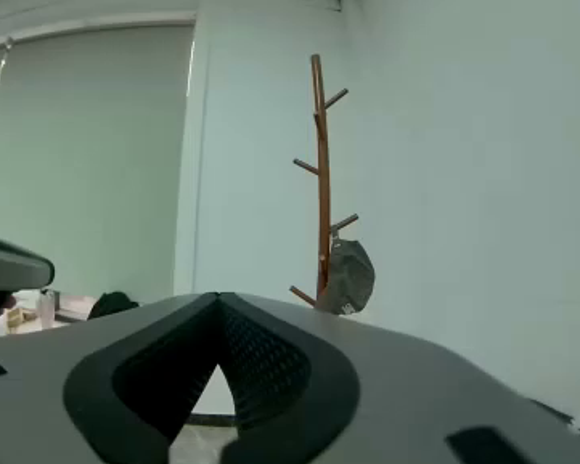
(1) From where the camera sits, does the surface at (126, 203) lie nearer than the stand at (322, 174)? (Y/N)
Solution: N
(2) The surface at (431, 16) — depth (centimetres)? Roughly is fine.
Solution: Approximately 75cm
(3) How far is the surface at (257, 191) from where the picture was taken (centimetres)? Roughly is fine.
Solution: Approximately 117cm
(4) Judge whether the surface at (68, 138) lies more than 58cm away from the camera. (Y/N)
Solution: Y
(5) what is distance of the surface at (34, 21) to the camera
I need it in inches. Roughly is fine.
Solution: Approximately 27in
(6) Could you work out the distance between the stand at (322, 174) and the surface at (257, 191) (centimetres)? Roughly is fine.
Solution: Approximately 52cm
